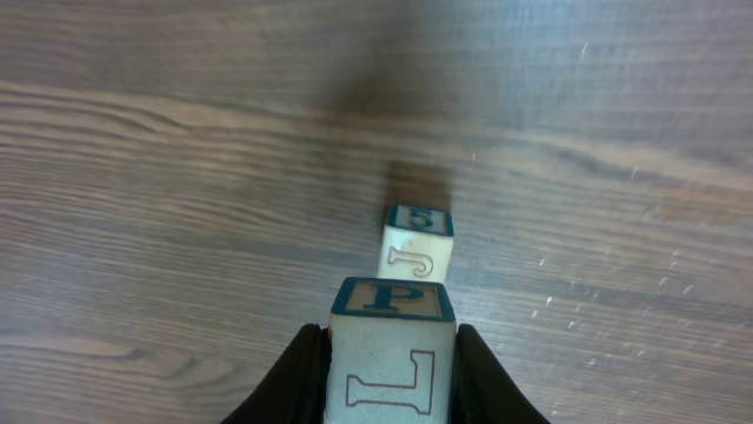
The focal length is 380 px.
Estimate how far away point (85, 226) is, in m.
0.216
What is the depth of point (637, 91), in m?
0.158
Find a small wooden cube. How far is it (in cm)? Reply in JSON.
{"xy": [417, 239], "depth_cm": 16.0}
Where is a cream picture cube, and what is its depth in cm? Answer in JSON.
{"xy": [393, 316], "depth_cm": 8.8}
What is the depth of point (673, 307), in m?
0.193
